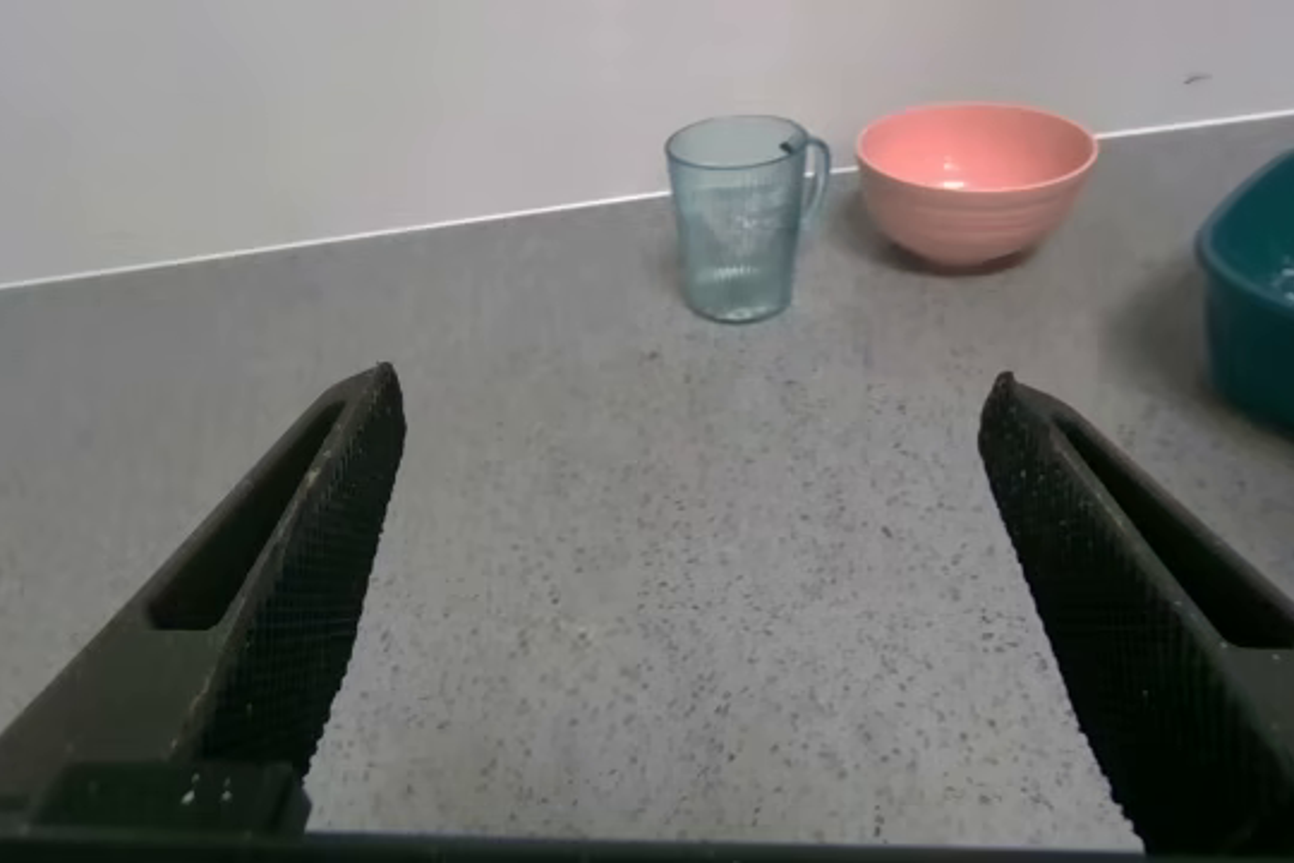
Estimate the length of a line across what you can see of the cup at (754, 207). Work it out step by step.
Physical size ≈ 13.0 cm
Edges: (743, 117), (768, 317)
Apparent size = √((768 - 743)² + (317 - 117)²) = 202 px
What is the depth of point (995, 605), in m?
0.321
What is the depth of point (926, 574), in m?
0.338
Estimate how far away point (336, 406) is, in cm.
10.6
